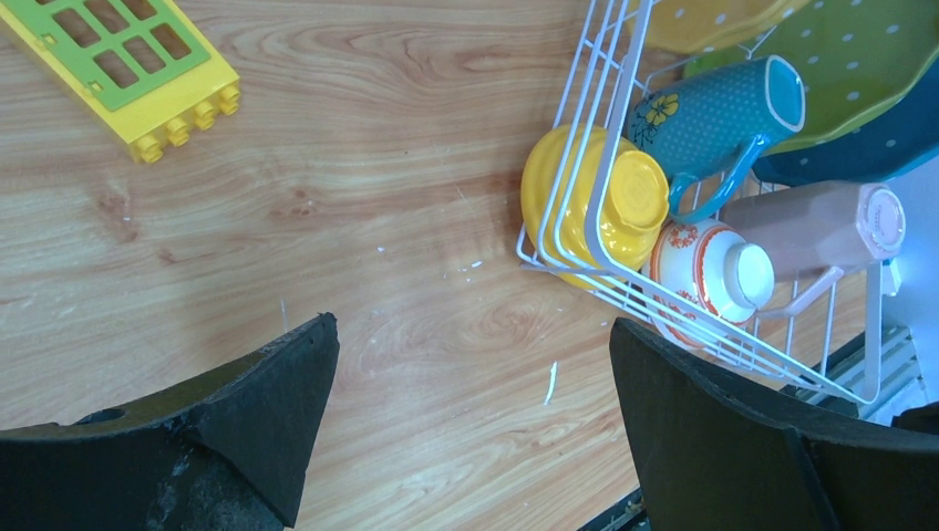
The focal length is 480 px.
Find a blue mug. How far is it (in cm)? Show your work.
Location: (712, 121)
Opposite edges: (696, 76), (749, 169)
Size in the image = √((749 - 696)² + (169 - 76)²) = 107 px
Actual size ≈ 7.9 cm
Depth = focal length · actual size / size in the image = 480 · 7.9 / 107 = 35.4 cm
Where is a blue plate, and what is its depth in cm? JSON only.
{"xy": [891, 144], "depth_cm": 39.3}
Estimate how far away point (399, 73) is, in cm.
32.8
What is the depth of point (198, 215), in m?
0.258
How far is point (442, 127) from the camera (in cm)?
33.9
